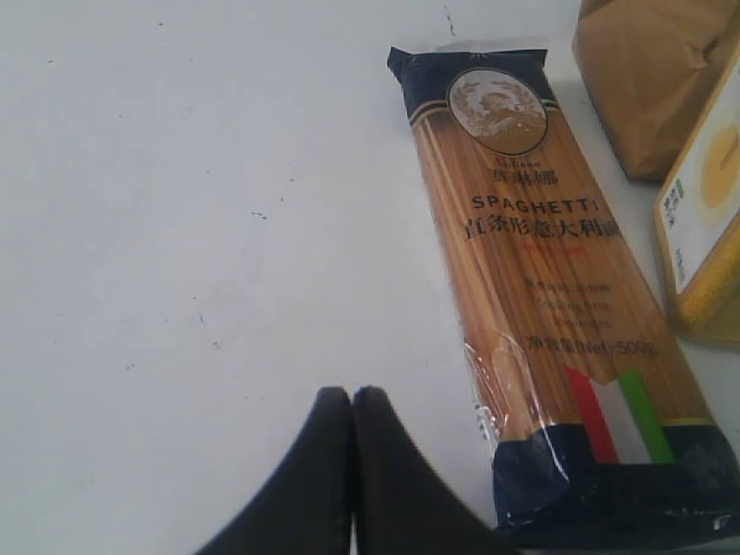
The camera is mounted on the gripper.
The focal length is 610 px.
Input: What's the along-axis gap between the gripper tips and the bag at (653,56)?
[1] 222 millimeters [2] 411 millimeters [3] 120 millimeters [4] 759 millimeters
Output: 1
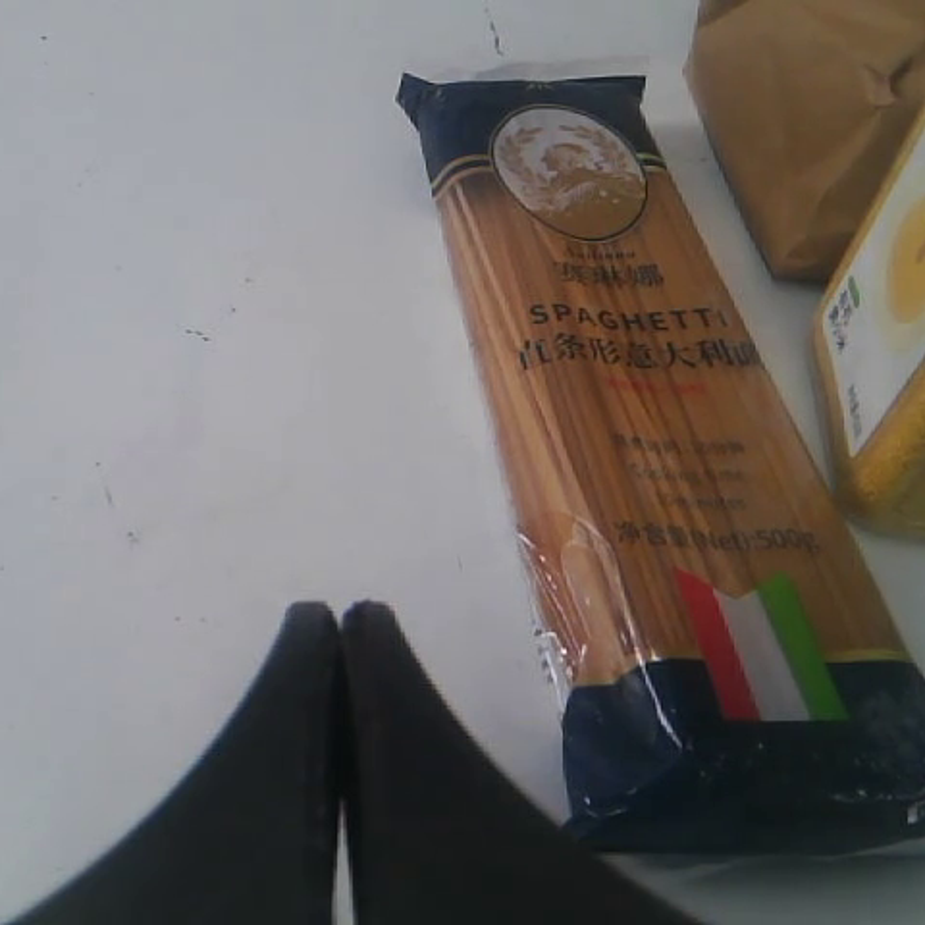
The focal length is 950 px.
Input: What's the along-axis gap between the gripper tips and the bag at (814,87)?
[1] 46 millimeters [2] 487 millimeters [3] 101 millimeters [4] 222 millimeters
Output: 4
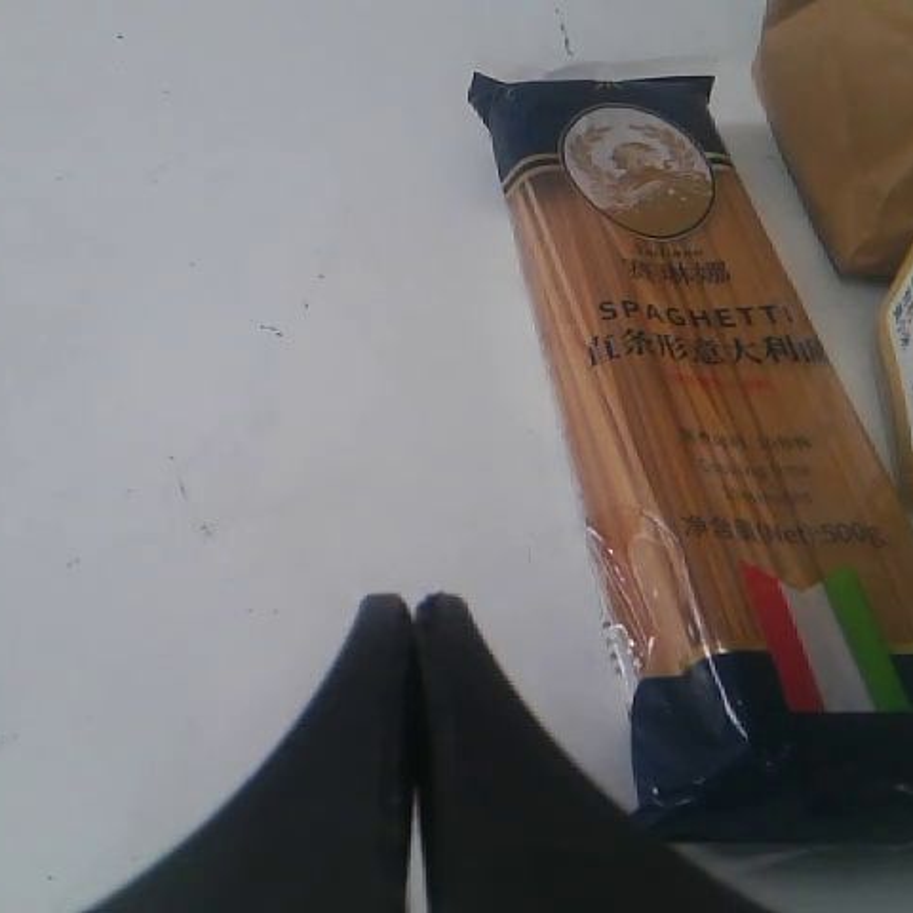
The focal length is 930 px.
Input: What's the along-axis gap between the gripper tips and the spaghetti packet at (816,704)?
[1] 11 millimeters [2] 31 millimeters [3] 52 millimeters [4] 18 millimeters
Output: 2
